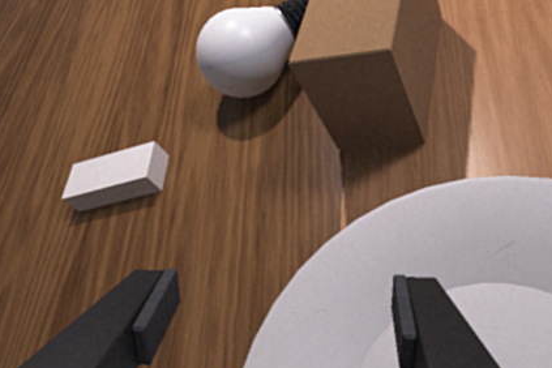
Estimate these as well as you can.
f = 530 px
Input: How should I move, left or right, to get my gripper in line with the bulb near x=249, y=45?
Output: Left for the bulb near x=249, y=45.
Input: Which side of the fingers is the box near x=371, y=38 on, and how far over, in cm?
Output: About 2.3 centimeters right.
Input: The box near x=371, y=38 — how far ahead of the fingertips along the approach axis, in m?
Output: The box near x=371, y=38: 0.153 meters.
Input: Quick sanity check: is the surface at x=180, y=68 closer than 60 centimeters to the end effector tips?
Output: Yes.
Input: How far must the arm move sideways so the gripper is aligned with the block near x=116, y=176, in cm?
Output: Around 12.9 centimeters left.
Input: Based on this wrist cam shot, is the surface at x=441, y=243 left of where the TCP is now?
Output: No.
